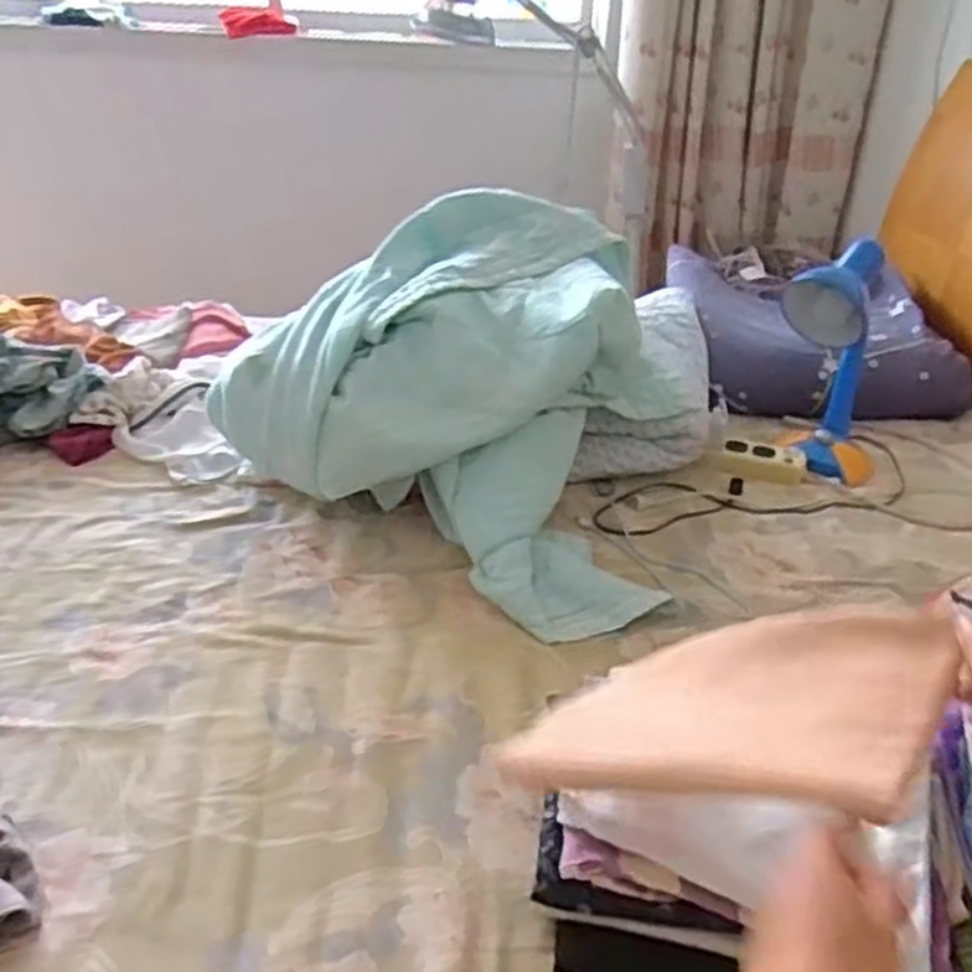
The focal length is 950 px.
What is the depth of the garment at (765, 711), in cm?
65.8
